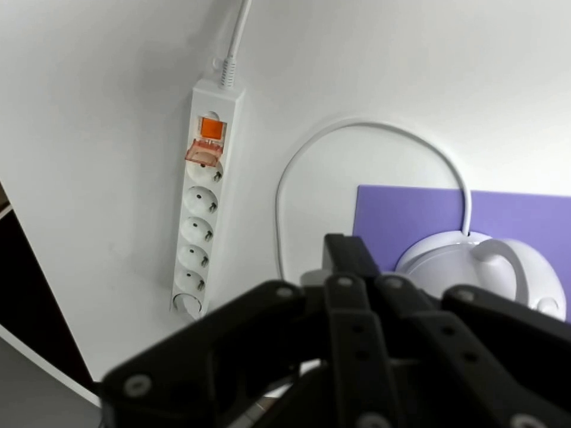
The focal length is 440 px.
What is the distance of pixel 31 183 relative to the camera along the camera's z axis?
0.549 meters

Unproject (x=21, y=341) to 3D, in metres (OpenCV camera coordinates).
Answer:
(-0.674, 0.325, 1.084)

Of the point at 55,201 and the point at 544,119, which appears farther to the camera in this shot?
the point at 55,201

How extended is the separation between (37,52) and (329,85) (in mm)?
311

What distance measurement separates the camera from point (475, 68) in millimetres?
413

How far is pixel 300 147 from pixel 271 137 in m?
0.033

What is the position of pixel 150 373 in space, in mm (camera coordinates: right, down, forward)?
(-27, 32, 87)

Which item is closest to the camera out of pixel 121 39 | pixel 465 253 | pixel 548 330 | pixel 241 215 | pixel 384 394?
pixel 384 394

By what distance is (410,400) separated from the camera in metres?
0.086

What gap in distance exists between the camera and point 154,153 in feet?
1.648

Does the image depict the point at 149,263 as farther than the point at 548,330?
Yes

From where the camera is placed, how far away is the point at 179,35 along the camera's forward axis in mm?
427

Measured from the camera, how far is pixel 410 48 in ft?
1.344

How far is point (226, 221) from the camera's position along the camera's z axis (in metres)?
0.543

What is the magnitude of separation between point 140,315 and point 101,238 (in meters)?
0.147

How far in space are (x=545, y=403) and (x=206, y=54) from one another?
16.72 inches

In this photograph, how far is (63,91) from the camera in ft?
1.557
